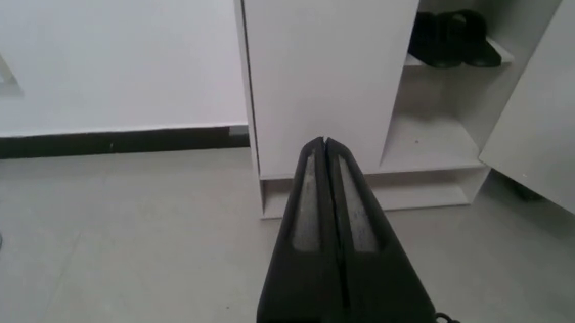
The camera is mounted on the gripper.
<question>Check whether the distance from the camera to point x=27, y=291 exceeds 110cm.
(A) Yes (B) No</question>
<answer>B</answer>
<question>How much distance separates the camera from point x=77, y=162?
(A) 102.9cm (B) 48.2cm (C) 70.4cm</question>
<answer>A</answer>
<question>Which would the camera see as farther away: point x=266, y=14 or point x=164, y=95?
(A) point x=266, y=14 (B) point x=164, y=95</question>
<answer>B</answer>
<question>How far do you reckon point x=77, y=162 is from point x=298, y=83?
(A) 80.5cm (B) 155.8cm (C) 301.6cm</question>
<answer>A</answer>
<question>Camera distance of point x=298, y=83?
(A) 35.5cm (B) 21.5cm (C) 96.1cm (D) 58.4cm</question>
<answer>D</answer>
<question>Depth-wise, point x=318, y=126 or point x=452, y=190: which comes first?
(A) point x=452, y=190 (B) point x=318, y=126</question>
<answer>B</answer>
